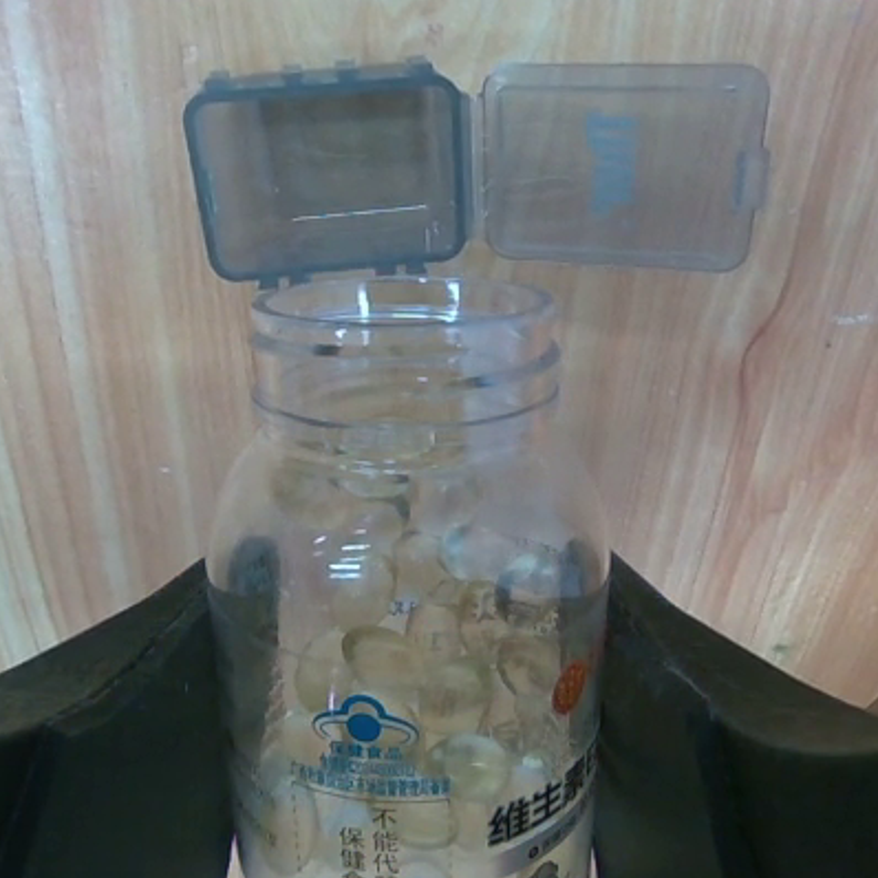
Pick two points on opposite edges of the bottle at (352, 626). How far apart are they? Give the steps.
Real size ≈ 4.7 cm
Edges: (215, 626), (603, 626)
Size in the image = 603 - 215 = 388 px
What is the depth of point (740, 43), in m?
0.143
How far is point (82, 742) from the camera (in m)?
0.072
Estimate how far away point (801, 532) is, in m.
0.202
